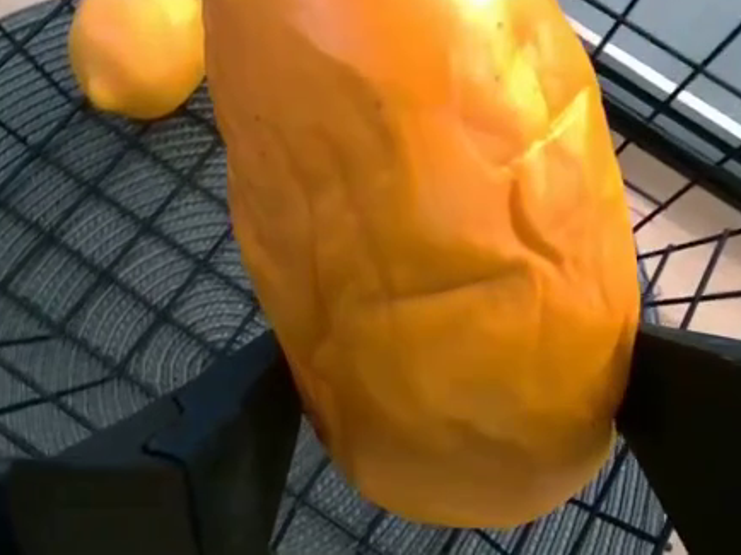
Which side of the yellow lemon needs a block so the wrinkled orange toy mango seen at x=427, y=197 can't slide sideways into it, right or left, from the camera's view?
Right
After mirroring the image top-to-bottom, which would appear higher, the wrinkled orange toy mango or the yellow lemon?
The wrinkled orange toy mango
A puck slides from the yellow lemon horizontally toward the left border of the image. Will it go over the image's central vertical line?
No
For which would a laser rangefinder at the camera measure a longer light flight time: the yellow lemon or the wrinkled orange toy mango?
The yellow lemon
